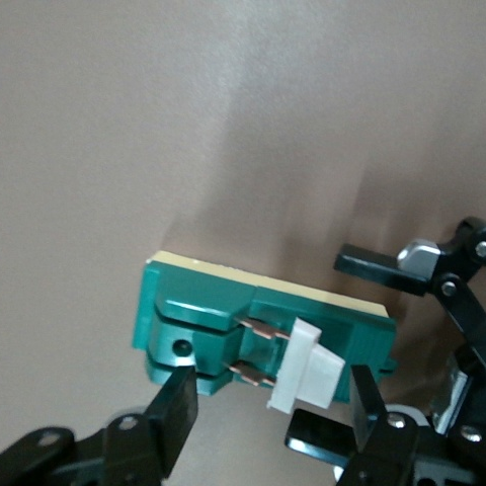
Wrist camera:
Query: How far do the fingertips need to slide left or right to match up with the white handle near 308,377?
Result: It's 1.6 cm to the right.
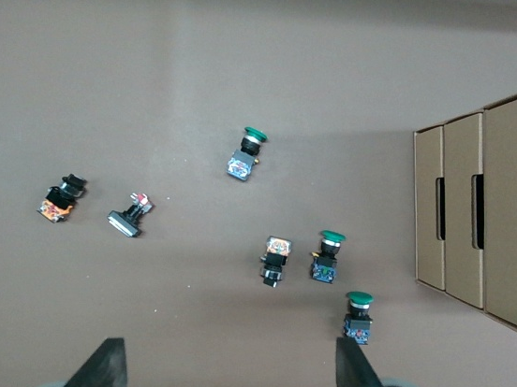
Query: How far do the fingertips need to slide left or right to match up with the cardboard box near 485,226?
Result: It's 28.0 cm to the right.
